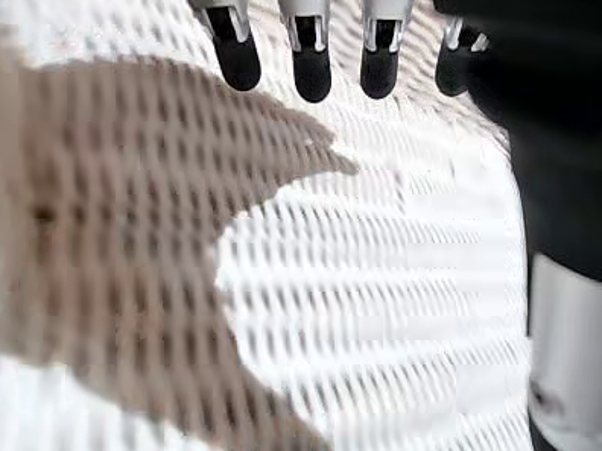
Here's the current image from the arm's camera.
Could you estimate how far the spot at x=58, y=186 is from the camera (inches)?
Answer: 4.8
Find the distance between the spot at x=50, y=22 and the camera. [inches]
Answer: 5.4
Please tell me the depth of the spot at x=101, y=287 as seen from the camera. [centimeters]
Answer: 11.9
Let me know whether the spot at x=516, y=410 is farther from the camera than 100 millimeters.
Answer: yes
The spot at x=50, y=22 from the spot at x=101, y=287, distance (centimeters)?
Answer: 7.7
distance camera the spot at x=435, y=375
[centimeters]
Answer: 18.6
